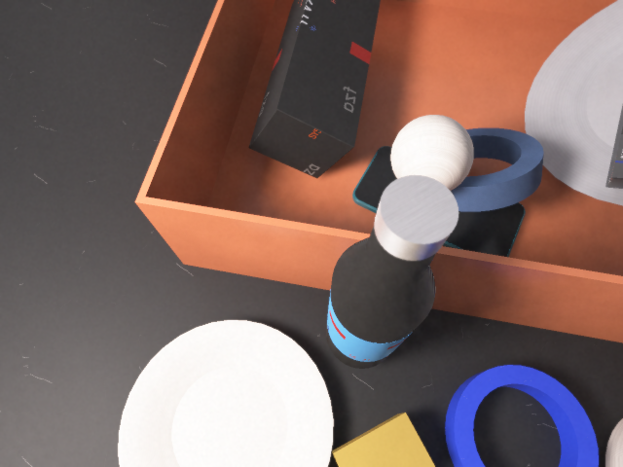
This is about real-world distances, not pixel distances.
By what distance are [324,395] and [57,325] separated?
24.3cm

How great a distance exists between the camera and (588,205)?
42.1 centimetres

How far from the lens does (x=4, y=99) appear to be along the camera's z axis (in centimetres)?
48.7

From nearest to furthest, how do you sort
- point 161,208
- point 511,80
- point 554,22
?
point 161,208, point 511,80, point 554,22

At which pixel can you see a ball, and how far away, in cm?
[433,150], 30.3 cm

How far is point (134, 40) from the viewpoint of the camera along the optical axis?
20.66 inches

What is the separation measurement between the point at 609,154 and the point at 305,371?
0.347 meters

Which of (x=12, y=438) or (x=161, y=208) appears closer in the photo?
(x=161, y=208)

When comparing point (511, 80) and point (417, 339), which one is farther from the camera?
point (511, 80)

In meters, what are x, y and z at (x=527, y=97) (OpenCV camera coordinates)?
(0.241, -0.152, 0.479)

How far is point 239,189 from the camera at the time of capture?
17.00 inches

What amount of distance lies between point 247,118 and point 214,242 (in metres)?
0.190

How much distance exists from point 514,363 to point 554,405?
0.042 m

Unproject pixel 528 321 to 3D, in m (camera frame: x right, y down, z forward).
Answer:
(0.185, 0.075, 0.365)

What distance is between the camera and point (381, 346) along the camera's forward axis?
26.7cm

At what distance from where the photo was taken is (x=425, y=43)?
515 mm

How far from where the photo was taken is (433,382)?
356 millimetres

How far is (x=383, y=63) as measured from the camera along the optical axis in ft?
1.647
